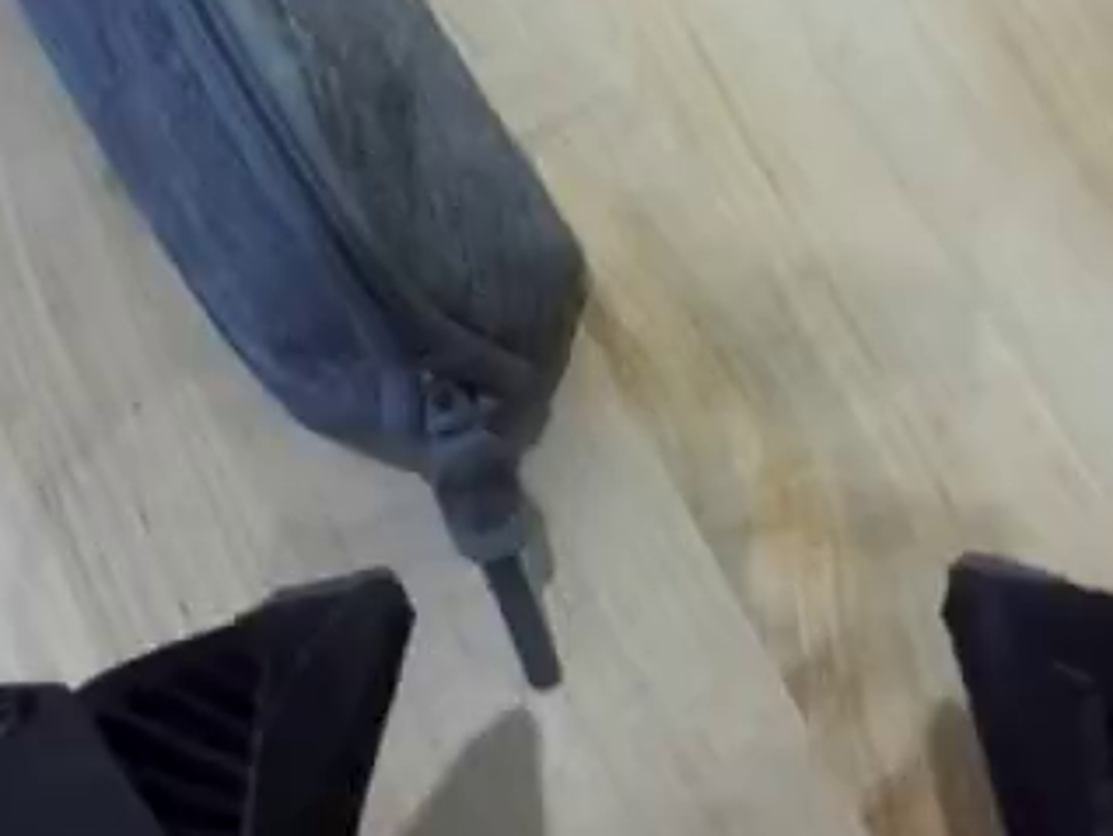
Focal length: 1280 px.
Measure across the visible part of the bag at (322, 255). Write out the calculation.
True span ≈ 7.7 cm
Edges: (218, 323), (506, 137)
Span in the image = sqrt((506 - 218)^2 + (323 - 137)^2) = 343 px
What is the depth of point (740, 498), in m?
0.31
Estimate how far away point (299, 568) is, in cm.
29.9
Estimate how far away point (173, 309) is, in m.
0.32
